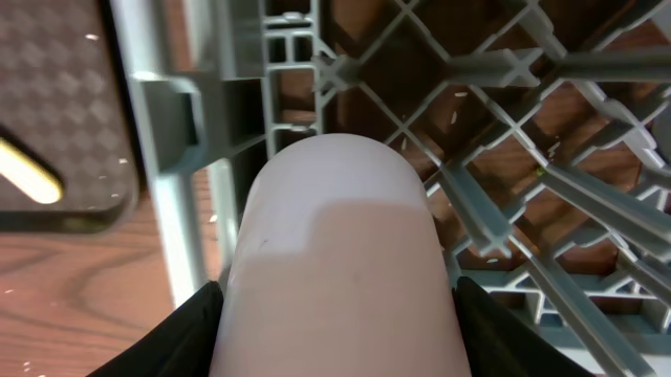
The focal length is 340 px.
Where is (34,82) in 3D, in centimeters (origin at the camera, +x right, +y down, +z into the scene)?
(-18.5, -6.5, 20.9)

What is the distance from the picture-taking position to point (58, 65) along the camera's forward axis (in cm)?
20.3

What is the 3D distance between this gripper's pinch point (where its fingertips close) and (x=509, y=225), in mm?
64

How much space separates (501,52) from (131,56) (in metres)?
0.106

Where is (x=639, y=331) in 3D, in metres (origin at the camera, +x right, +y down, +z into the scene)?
(0.181, 0.086, 0.199)

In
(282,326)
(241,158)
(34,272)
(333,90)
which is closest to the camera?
(282,326)

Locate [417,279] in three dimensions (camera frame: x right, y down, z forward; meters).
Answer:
(0.020, 0.021, 0.079)

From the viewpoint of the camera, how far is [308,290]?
0.239 feet

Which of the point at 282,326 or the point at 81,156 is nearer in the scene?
the point at 282,326

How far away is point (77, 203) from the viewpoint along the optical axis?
234mm

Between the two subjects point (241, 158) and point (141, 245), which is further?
point (141, 245)

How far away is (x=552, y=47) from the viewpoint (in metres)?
0.158

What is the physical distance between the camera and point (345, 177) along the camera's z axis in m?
0.094

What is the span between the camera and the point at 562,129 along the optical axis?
18.1cm

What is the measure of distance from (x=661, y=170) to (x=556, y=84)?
6.9cm

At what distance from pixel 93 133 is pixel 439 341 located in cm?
23.5

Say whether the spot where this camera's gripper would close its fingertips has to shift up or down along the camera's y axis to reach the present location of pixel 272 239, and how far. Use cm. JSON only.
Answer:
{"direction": "up", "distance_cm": 2.2}

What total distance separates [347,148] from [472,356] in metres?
0.064

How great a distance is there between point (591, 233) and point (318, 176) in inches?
6.54

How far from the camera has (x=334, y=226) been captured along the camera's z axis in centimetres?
8.2

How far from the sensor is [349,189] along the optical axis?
3.56 inches

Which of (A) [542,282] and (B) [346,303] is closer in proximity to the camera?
(B) [346,303]

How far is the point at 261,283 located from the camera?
3.07 inches

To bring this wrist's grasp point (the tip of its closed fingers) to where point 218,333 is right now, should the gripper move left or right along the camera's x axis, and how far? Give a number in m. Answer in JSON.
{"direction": "left", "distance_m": 0.027}

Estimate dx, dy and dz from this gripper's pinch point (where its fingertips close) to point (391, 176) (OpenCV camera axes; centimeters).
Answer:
(1.7, -3.8, 0.4)

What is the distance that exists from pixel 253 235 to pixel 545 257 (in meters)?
0.178

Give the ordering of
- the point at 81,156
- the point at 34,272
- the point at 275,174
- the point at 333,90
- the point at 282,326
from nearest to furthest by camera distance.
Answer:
1. the point at 282,326
2. the point at 275,174
3. the point at 333,90
4. the point at 81,156
5. the point at 34,272
